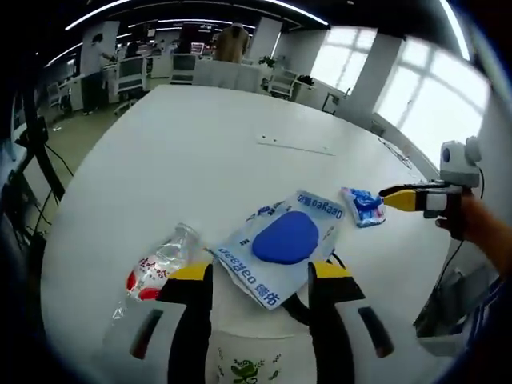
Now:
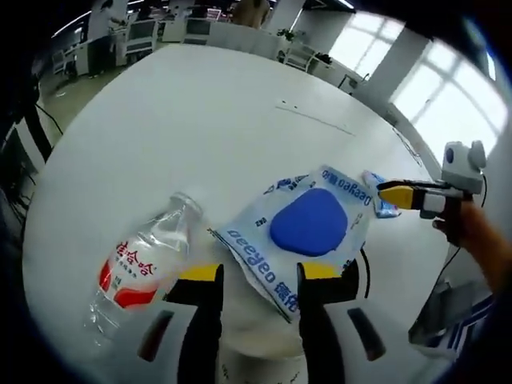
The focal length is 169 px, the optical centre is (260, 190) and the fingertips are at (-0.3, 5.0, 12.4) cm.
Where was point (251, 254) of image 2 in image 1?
[236, 264]
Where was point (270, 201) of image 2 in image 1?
[251, 226]
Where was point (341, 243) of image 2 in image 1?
[313, 252]
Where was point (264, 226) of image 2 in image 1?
[247, 245]
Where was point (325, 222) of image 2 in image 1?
[299, 236]
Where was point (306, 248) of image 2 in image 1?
[283, 258]
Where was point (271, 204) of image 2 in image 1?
[253, 228]
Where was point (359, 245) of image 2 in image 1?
[329, 252]
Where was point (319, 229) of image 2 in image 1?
[293, 243]
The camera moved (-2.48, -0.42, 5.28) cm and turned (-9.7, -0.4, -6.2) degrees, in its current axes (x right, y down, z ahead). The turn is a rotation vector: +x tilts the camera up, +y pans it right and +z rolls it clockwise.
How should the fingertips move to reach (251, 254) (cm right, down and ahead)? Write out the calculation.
Same point in image 1: (236, 264)
Lens distortion: too large to triangulate
Estimated depth ~ 13.0 cm
Right of the camera ~ -0.7 cm
Down from the camera ~ 5.2 cm
From the fingertips = (right, down, depth) - fingertips = (-0.7, 5.2, 13.0) - (-0.3, 5.0, 12.4) = (-0.4, 0.2, 0.6) cm
Is that point where the fingertips would close? maybe
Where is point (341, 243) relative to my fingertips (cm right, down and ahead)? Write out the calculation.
Same point in image 1: (313, 252)
Lens distortion: too large to triangulate
Estimated depth ~ 16.6 cm
Right of the camera ~ 9.0 cm
Down from the camera ~ 5.9 cm
From the fingertips = (right, down, depth) - fingertips = (9.0, 5.9, 16.6) - (-0.3, 5.0, 12.4) = (9.3, 0.9, 4.2) cm
Is that point where the fingertips would close? no
